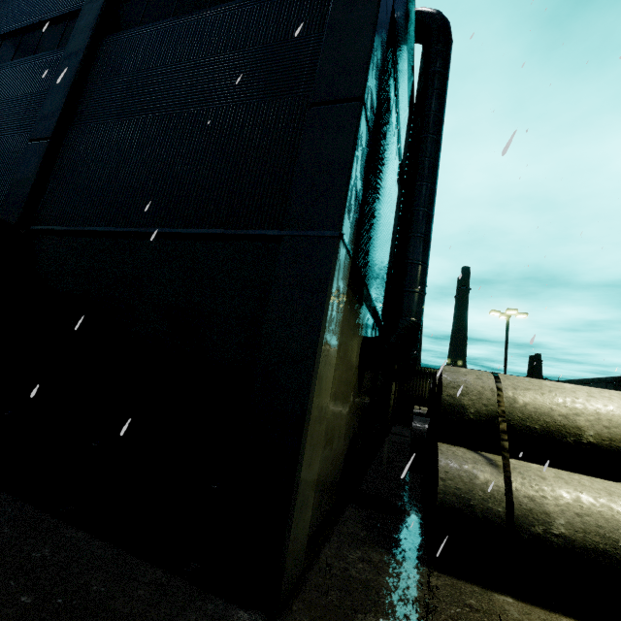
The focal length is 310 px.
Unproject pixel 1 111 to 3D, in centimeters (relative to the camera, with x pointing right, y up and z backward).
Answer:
(-950, 613, -955)

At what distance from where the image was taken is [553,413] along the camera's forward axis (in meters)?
6.31

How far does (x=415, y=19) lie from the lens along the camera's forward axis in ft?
35.6

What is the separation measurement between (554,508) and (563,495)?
33 cm

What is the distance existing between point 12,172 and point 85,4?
5445 mm

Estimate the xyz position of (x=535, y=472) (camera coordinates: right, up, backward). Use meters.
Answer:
(4.23, -3.04, -5.85)

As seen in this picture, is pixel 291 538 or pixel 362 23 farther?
pixel 362 23

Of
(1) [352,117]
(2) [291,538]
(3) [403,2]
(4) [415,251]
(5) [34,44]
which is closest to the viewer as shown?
(2) [291,538]

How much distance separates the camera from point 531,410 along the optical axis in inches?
253

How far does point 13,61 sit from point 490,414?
17.4 metres

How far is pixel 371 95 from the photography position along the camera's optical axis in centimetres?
573

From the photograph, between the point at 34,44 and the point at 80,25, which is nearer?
the point at 80,25

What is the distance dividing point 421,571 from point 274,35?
10.7 metres

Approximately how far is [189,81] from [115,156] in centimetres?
242

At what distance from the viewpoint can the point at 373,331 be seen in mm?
10656

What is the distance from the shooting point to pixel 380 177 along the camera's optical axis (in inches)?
351

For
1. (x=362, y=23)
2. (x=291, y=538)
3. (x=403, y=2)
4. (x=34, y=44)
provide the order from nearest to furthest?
(x=291, y=538)
(x=362, y=23)
(x=403, y=2)
(x=34, y=44)

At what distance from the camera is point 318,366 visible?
14.5 feet

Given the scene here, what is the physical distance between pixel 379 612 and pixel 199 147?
8.45 m

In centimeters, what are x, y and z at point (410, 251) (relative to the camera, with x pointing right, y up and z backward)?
(286, 167, -883)

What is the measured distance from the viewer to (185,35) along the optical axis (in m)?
7.57

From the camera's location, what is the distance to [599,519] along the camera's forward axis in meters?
5.06

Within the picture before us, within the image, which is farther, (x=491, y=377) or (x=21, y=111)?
(x=21, y=111)
